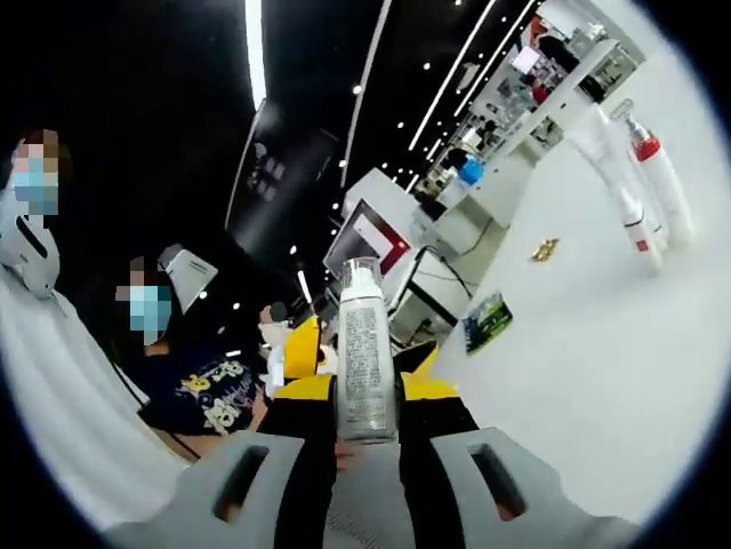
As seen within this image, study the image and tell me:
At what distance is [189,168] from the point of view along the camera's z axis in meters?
1.708

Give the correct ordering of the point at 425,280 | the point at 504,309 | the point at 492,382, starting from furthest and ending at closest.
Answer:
1. the point at 425,280
2. the point at 504,309
3. the point at 492,382

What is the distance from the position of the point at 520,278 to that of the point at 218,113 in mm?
2474

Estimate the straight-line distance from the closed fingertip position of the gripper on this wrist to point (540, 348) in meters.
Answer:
0.270

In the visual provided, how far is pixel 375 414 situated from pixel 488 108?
250.56 inches

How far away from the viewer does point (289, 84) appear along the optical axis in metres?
1.904

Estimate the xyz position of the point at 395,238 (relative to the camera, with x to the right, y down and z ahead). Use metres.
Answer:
(0.084, -0.096, 0.719)

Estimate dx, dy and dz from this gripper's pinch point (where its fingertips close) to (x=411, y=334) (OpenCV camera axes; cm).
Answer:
(49.2, 67.5, 254.2)

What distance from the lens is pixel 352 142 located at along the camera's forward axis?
371.5 centimetres

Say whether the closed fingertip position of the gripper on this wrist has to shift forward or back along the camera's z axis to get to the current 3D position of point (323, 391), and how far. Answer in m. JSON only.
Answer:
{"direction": "back", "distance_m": 0.035}

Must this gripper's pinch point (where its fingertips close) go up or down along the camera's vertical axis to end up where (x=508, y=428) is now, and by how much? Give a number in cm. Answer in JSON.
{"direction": "down", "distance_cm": 13.3}

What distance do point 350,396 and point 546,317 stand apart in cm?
34.3

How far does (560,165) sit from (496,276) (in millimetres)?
500

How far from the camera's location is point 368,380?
0.100 meters

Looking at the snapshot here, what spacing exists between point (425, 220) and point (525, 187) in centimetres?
204.0

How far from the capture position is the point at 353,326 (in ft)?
0.385

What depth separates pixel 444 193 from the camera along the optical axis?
3.388 m

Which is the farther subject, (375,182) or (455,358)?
(375,182)

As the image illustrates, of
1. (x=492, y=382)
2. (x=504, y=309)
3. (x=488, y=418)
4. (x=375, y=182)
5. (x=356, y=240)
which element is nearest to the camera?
(x=488, y=418)

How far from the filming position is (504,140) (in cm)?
316.7

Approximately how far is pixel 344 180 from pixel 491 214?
3003 millimetres

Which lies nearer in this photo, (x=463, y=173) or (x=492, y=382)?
(x=492, y=382)

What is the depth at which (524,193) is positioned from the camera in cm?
75.7

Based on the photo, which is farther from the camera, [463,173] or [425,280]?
[463,173]

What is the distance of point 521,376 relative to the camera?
0.256 m

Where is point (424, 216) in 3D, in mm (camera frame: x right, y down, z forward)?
(985, -938, 4064)

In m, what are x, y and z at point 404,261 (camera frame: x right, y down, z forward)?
(0.112, -0.028, 0.724)
